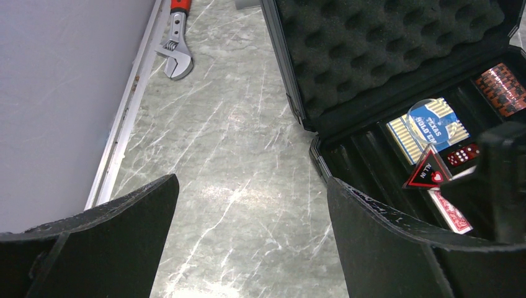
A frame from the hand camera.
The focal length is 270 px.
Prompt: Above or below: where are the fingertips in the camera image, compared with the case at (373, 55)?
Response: Below.

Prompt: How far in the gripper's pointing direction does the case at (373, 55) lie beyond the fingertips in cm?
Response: About 21.6 cm.

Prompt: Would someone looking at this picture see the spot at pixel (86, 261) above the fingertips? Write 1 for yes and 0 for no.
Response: 0.

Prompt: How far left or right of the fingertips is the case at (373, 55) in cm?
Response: Right by 14.0 cm.

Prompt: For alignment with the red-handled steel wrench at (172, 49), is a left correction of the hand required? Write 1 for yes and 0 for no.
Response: 1

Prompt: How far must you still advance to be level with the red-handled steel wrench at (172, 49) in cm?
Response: About 33.1 cm.

